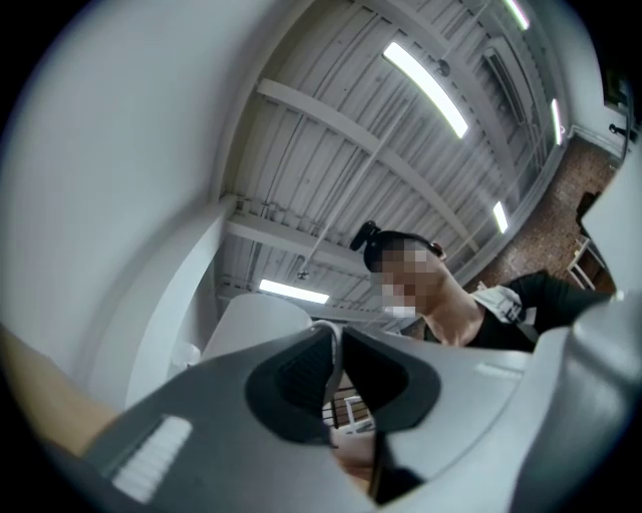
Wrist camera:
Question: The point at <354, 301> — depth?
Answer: The point at <354, 301> is at a depth of 363.1 cm.

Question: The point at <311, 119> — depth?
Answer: The point at <311, 119> is at a depth of 126.1 cm.

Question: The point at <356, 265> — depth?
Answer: The point at <356, 265> is at a depth of 235.2 cm.

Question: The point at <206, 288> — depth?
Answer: The point at <206, 288> is at a depth of 195.3 cm.

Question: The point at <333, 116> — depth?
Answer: The point at <333, 116> is at a depth of 108.0 cm.

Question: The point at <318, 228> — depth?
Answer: The point at <318, 228> is at a depth of 218.5 cm.

